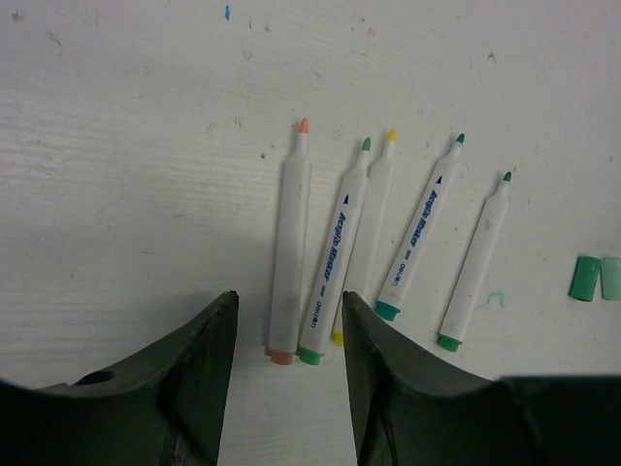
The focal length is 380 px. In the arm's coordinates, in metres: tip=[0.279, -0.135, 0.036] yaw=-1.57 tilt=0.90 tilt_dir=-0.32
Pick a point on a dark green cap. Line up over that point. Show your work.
Dark green cap: at (587, 267)
Going straight down, the gripper lands at: (277, 289)
Error right in the image ≈ 0.221 m
Error up in the image ≈ 0.003 m
Image right, in the arm's axes = (cos(yaw), sin(yaw)) = (cos(-1.57), sin(-1.57)) = (0.001, -1.000)
Image up, in the arm's axes = (-sin(yaw), cos(yaw)) = (1.000, 0.001)
Move = error right × image right + error up × image up = 0.221 × (0.001, -1.000) + 0.003 × (1.000, 0.001) = (0.003, -0.221) m
Goal = tip + move = (0.279, -0.135) + (0.003, -0.221) = (0.282, -0.356) m
Distance to move = √(0.003² + (-0.221)²) = 0.221 m
Lined up before the move (within 0.02 m)? 0.221 ≥ 0.02, so no
